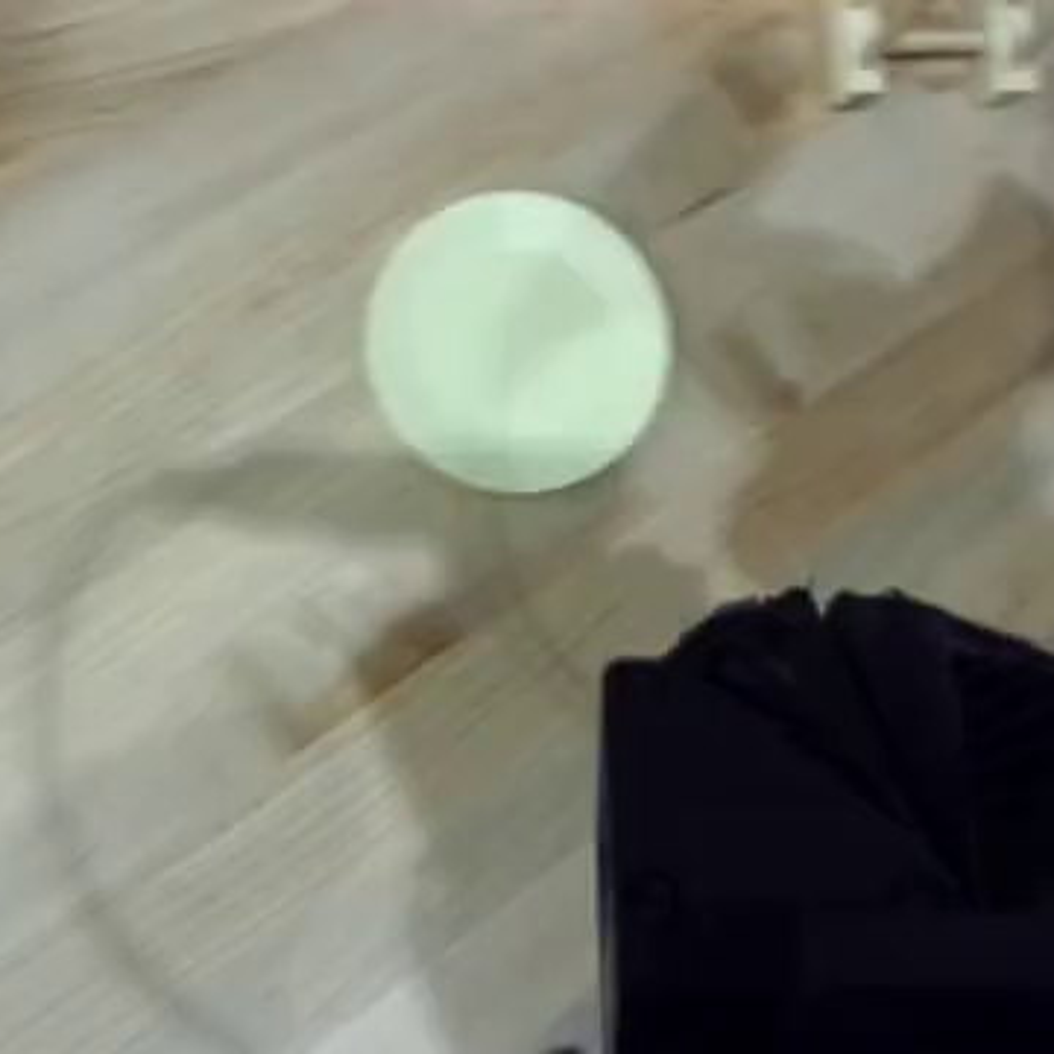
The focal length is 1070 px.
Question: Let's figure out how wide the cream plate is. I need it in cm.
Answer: Looks like 11.9 centimetres.

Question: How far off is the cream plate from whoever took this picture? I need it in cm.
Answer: It's 40.8 centimetres away.

